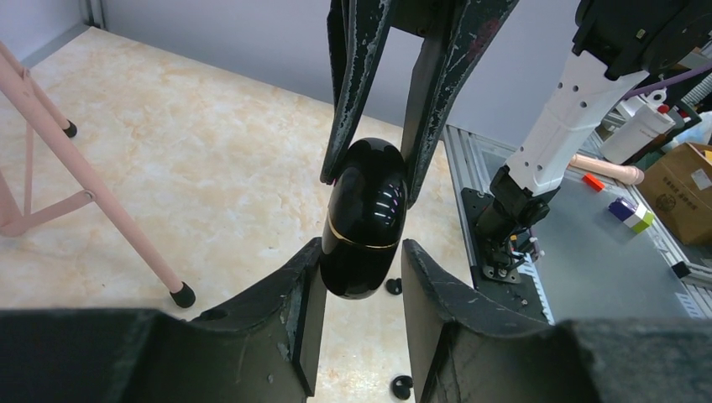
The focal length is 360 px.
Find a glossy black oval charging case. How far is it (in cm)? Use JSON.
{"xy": [363, 223], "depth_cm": 10.3}
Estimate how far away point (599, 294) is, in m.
0.630
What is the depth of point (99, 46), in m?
0.616
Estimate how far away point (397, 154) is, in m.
0.120
